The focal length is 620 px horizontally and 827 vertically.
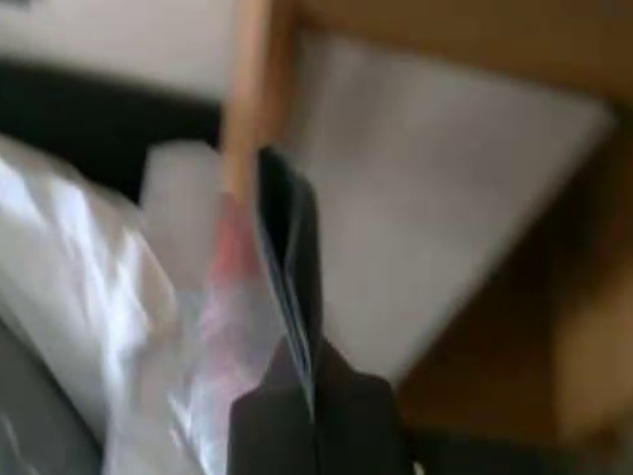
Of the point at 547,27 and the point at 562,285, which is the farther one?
the point at 562,285

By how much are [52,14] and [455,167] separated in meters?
0.57

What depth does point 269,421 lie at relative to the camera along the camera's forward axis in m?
0.12

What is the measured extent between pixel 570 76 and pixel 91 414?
25.77 inches

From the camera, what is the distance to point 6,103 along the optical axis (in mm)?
750

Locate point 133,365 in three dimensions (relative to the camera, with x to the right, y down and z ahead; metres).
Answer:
(-0.199, 0.105, 0.651)

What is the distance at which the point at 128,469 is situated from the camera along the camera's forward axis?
0.61 meters

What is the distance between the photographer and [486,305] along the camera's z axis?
671 millimetres

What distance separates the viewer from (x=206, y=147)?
791mm

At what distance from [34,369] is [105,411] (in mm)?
96

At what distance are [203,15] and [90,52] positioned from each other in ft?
0.51

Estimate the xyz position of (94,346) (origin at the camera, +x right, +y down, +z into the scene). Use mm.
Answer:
(-267, 99, 717)

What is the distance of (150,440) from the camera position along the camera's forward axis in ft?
2.04

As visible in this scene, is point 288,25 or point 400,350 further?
point 400,350

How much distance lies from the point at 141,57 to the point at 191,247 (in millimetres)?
194

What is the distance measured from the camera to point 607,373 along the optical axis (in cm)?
58.9

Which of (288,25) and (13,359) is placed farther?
(13,359)

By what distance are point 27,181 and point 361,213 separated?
1.707ft

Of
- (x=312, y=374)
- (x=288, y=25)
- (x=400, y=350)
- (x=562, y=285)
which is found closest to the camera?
(x=312, y=374)

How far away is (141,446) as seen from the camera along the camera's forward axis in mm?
618

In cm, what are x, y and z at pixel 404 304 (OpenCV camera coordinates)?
(6.0, 3.5, 42.7)

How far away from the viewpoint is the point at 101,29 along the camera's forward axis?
2.365 feet

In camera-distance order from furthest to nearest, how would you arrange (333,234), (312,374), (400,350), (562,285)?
1. (562,285)
2. (400,350)
3. (333,234)
4. (312,374)
